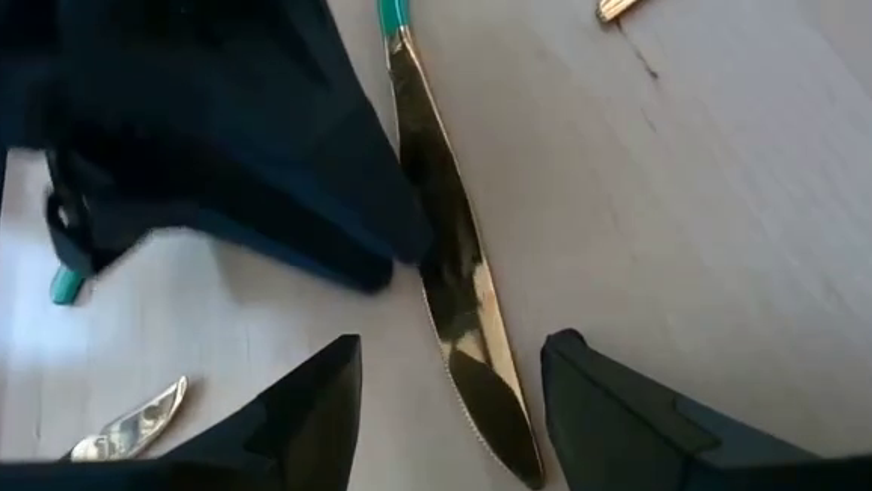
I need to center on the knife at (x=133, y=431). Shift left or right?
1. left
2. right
1
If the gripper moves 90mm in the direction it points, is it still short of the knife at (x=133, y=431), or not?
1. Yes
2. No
2
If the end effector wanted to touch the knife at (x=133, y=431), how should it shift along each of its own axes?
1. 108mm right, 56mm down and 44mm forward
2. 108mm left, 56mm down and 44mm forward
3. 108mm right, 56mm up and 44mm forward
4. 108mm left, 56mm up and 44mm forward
2
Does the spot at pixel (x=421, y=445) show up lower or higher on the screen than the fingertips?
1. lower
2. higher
1
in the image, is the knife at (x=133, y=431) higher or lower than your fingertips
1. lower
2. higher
1
